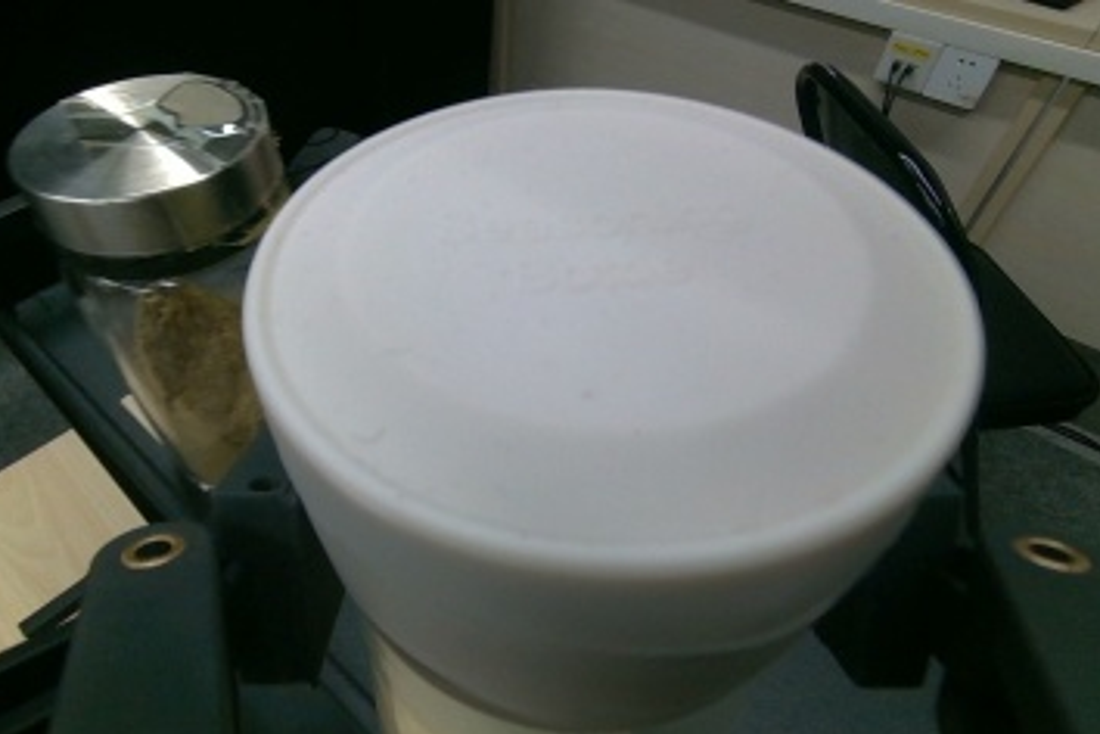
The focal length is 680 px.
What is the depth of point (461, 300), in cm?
6.0
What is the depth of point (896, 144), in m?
1.007
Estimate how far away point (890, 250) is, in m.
0.064
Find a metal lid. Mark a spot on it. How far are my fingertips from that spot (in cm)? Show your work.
Where the fingertips would meet: pixel (546, 412), depth ≈ 11.2 cm
Metal lid: pixel (144, 163), depth ≈ 17.4 cm
Forward = object depth - fingertip depth = 17.4 - 11.2 = 6.2 cm
Right of the fingertips ≈ -9.9 cm
Down from the fingertips ≈ -6.1 cm
Total distance = √(forward² + right² + down²) = √(6.2² + (-9.9)² + (-6.1)²) = 13.2 cm
